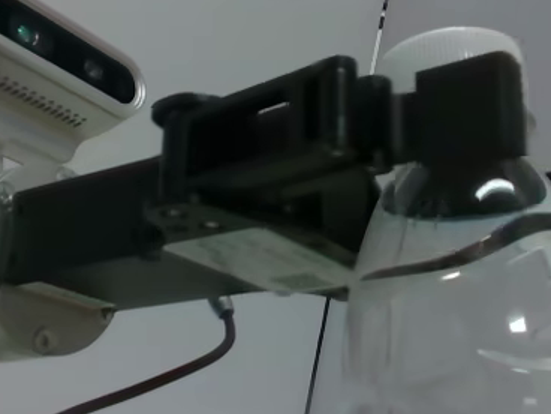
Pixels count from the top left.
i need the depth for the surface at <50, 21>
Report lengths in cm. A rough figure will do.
30cm

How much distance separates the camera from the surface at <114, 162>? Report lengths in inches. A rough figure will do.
31in

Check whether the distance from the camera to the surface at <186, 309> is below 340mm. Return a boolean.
False

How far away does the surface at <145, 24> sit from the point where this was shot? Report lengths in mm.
774mm

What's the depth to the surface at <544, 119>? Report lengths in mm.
640mm

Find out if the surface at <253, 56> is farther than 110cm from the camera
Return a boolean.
False

